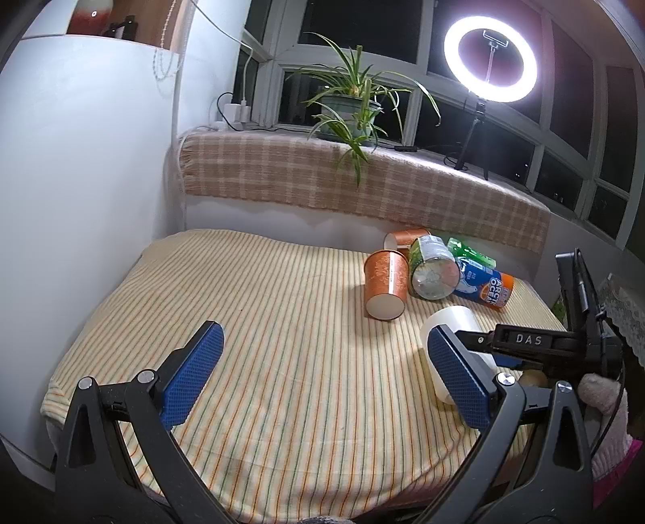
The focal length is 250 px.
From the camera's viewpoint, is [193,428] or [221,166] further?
[221,166]

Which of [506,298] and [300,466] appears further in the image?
[506,298]

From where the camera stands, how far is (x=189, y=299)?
290 millimetres

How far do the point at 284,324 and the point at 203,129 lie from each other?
46.9 centimetres

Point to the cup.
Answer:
[451,322]

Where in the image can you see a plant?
(355,108)

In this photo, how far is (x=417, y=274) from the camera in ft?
1.164

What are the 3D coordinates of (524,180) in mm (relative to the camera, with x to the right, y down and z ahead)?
(1259, -461, 1115)

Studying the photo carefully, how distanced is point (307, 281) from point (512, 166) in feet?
4.840

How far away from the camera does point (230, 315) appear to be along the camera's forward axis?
282 mm

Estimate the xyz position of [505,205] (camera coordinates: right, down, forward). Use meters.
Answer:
(0.418, -0.113, 0.448)

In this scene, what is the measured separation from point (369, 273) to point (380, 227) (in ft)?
0.626

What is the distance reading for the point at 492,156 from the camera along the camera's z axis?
1092 millimetres

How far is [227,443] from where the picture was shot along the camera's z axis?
150 millimetres

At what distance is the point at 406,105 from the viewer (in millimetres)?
1018

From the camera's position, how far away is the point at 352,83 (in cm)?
47.9

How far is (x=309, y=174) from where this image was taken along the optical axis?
453 mm

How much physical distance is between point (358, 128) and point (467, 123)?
1060 mm

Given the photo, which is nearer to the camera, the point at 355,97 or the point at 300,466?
the point at 300,466
